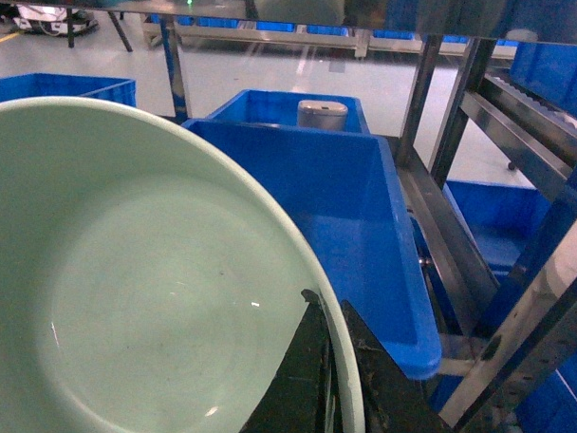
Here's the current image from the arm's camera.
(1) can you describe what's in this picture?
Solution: a big pale green, rounded bowl-like object is close to the camera on the left, with a dark gripper at its edge and blue bins in a metal frame behind it.
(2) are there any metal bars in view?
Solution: yes, there are several
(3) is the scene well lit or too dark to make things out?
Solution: well lit, things are easy to make out
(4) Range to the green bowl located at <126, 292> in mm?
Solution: Approximately 118 mm.
